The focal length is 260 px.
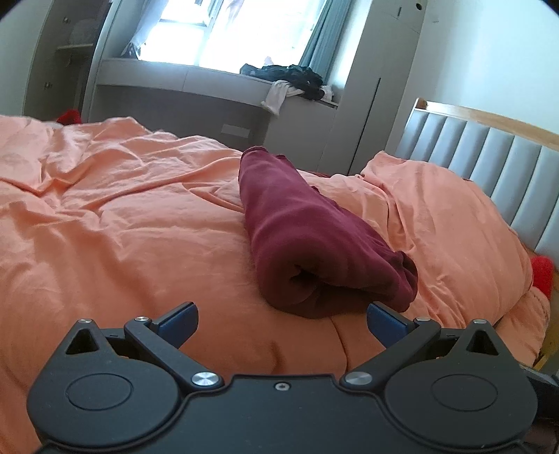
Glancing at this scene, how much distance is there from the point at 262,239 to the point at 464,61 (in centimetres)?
205.9

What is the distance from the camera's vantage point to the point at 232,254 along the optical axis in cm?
23.3

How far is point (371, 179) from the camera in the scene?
74.7 centimetres

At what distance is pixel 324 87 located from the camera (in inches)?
71.66

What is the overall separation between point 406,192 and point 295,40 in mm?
2333

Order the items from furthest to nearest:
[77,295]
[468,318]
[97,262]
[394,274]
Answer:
1. [468,318]
2. [394,274]
3. [97,262]
4. [77,295]

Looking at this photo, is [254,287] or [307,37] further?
[307,37]

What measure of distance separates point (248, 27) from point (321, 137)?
1.461 meters

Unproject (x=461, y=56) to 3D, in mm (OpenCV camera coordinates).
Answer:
(1281, -1349, 1204)

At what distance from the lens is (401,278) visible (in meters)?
0.262

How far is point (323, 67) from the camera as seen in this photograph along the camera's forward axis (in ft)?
6.510

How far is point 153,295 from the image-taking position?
0.166 metres

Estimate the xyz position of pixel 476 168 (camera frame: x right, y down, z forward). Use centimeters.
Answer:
(91.6, -35.1, 97.9)

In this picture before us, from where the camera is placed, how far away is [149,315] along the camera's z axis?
15.6cm

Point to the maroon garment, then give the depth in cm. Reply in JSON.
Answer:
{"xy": [304, 238], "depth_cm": 18.3}

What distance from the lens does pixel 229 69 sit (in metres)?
2.069

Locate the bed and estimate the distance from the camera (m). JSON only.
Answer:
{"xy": [104, 217], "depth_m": 0.219}

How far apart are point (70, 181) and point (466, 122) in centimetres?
160.3

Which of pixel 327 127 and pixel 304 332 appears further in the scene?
pixel 327 127
